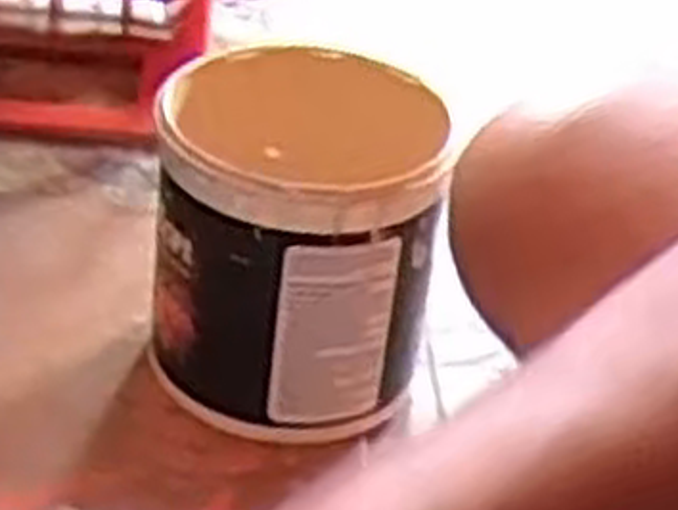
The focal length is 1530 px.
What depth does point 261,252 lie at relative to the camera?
861 millimetres

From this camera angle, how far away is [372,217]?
2.817ft

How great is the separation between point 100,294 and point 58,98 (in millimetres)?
293

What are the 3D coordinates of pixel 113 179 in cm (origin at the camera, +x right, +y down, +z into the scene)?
(-17.5, -5.9, 118.3)

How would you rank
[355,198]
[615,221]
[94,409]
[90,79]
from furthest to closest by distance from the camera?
[90,79]
[94,409]
[355,198]
[615,221]

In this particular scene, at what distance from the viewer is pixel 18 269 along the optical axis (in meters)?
1.07

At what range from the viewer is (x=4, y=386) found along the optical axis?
3.122 feet

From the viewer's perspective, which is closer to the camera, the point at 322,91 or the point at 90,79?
the point at 322,91

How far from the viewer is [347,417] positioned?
935mm

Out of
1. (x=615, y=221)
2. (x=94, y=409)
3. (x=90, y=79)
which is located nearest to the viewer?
(x=615, y=221)

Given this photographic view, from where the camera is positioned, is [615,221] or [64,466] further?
[64,466]

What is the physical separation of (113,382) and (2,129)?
0.33 metres

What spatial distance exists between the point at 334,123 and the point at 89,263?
8.46 inches

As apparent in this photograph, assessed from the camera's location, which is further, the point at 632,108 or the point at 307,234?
the point at 307,234

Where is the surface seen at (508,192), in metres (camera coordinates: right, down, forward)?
(0.062, -0.023, 0.560)

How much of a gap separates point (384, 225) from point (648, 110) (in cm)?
32.1

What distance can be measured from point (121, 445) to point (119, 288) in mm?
173

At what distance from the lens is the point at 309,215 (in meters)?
0.84

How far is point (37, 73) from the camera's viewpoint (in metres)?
1.32

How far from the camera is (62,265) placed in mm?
1078

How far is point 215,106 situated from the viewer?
0.96 m

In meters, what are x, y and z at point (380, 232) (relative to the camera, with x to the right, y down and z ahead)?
(0.023, -0.012, 0.865)
